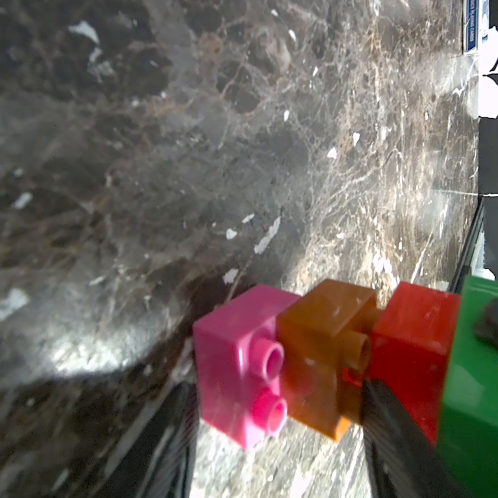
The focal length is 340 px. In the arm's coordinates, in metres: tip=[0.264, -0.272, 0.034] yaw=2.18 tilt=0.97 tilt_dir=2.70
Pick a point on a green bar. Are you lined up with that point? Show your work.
Green bar: at (493, 391)
Going straight down, the gripper lands at: (273, 394)
Error right in the image: about 0.010 m
Error up in the image: about 0.015 m
Image right, in the arm's axes = (cos(yaw), sin(yaw)) = (cos(2.18), sin(2.18)) = (-0.572, 0.820)
Image up, in the arm's axes = (-sin(yaw), cos(yaw)) = (-0.820, -0.572)
Move = error right * image right + error up * image up = 0.010 * (-0.572, 0.820) + 0.015 * (-0.820, -0.572) = (-0.018, 0.000) m
Target = tip + move = (0.264, -0.272) + (-0.018, 0.000) = (0.246, -0.272) m
Length of the move = sqrt((-0.018)^2 + 0.000^2) = 0.018 m
Lined up (within 0.02 m)? 0.018 < 0.02, so yes
